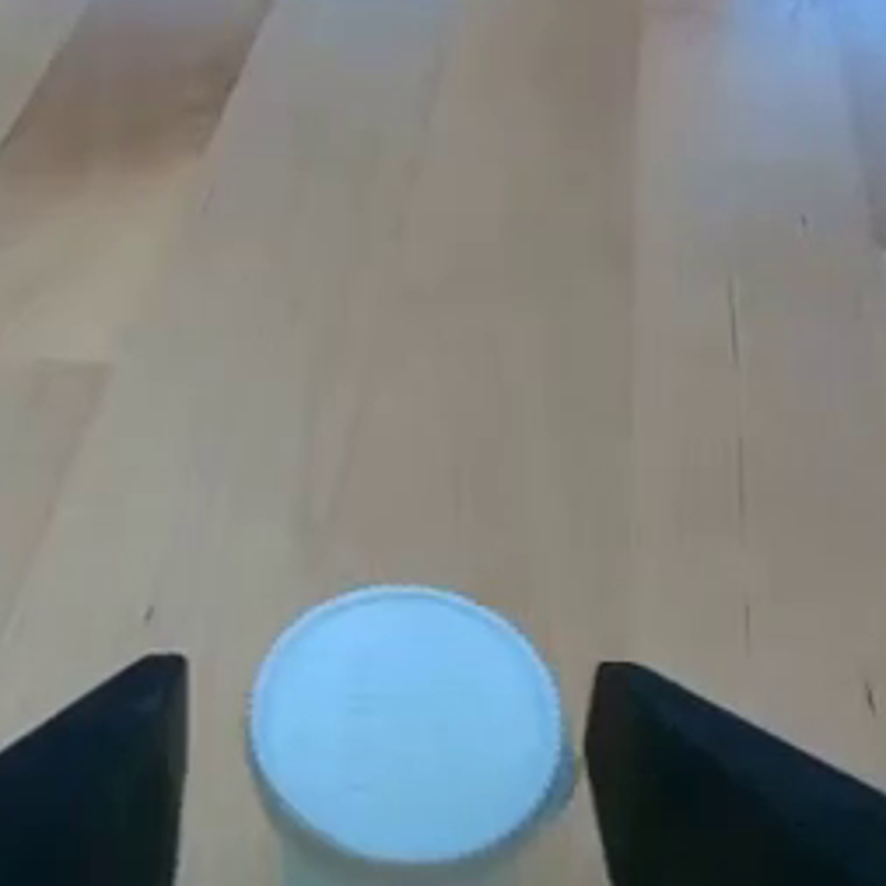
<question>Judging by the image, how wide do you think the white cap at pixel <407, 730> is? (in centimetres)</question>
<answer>2.7 cm.</answer>
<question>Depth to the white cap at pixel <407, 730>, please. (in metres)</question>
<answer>0.096 m.</answer>
